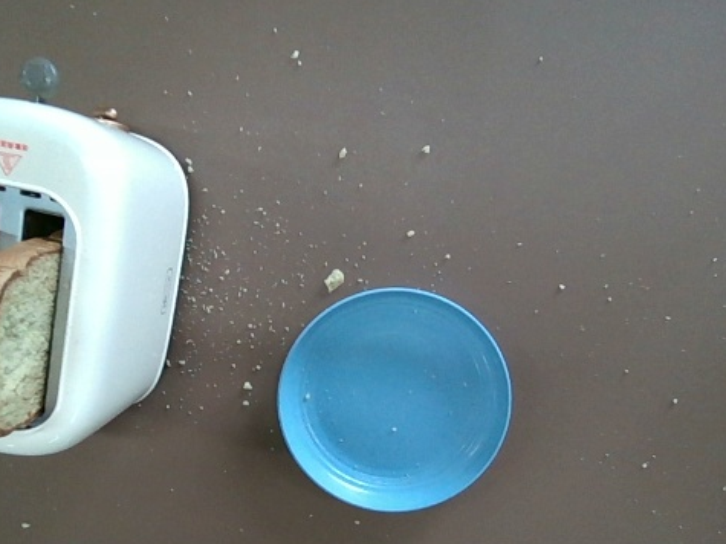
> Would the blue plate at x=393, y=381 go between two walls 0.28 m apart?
Yep.
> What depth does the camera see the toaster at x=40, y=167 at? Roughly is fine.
34 cm.
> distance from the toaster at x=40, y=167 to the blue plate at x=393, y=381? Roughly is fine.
32 cm.
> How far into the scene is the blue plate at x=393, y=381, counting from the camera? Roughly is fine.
52 cm.
